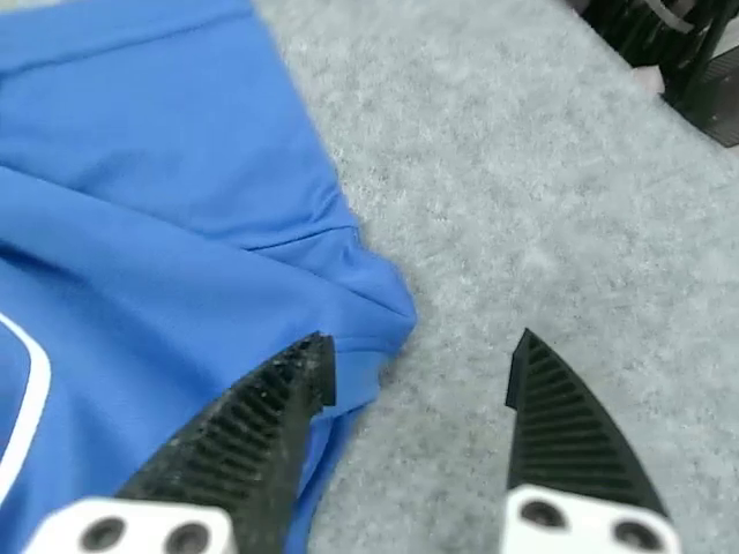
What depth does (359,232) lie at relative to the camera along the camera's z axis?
0.645 feet

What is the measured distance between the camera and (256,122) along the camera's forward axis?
0.626 ft

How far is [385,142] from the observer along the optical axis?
204 millimetres

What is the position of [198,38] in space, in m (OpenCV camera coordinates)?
(-0.059, -0.083, 0.189)

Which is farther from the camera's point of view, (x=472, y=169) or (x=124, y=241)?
(x=472, y=169)

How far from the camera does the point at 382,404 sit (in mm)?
189

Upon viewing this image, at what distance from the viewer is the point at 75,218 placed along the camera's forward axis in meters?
0.17

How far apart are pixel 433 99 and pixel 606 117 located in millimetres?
85

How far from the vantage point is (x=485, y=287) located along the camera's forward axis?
0.21m

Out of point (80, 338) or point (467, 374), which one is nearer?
point (80, 338)

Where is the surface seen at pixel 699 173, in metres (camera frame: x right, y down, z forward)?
(0.158, -0.045, 0.247)

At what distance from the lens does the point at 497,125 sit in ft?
0.72

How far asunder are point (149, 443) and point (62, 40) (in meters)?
0.14

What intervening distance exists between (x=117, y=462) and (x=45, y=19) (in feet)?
0.48

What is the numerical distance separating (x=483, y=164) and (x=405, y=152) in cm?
3.4

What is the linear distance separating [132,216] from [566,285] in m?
0.17

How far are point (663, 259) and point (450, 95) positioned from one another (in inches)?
4.75

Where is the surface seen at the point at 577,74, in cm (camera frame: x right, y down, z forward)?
(9.5, -8.7, 23.4)

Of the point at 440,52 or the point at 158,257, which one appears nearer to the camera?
the point at 158,257

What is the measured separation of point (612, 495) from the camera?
0.08m

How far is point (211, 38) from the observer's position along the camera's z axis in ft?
0.62
